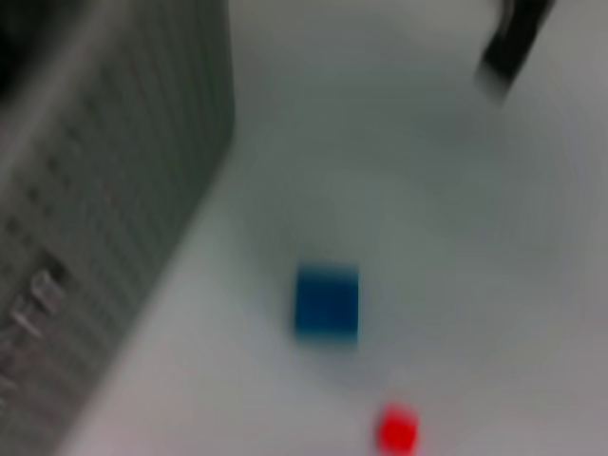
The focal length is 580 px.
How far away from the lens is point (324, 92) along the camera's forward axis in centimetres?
36.2

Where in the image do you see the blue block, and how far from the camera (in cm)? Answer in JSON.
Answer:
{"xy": [326, 302], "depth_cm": 30.3}

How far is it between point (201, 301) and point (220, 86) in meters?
0.115

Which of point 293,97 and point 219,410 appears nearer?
point 219,410

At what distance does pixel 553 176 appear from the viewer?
1.136 ft

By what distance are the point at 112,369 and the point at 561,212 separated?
0.858 feet

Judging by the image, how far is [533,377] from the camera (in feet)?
0.991

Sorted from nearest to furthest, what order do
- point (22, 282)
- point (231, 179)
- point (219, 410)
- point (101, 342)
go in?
point (22, 282) → point (101, 342) → point (219, 410) → point (231, 179)

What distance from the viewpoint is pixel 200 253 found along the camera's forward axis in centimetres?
32.1

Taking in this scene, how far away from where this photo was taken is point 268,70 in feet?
1.203

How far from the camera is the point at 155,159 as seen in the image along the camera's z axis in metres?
0.224

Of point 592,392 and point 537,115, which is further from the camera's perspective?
point 537,115

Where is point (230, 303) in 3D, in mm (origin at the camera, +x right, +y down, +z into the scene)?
(-36, 38, 311)

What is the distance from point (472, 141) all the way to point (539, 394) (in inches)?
5.91

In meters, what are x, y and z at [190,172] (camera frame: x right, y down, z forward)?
(-0.049, -0.027, 0.265)

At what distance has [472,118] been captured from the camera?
35.9 cm

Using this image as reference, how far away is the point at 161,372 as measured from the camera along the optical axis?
29.5 centimetres

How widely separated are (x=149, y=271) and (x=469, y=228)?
0.593 ft

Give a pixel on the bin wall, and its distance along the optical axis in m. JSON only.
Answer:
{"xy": [96, 189], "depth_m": 0.192}
